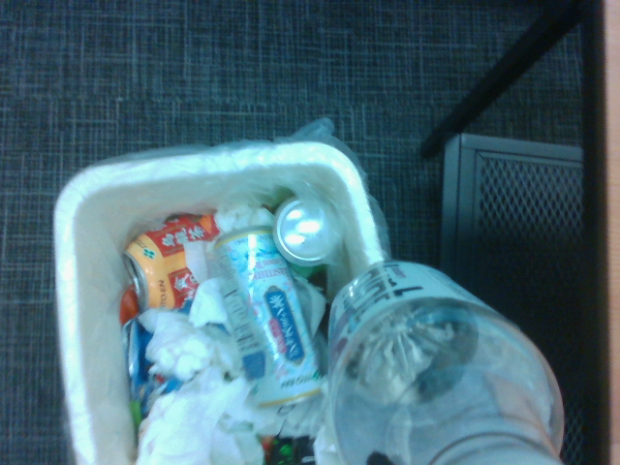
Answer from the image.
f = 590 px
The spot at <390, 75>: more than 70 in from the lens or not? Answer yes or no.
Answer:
no
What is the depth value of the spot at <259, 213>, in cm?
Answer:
That's 68.7 cm.
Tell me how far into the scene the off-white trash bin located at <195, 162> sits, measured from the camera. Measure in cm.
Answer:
Looks like 60.8 cm.
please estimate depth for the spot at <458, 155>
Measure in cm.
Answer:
Roughly 84.1 cm from the viewpoint.
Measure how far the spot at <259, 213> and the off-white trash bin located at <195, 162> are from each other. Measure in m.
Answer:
About 0.111 m.
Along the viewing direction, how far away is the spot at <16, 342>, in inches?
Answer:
About 30.7 in.
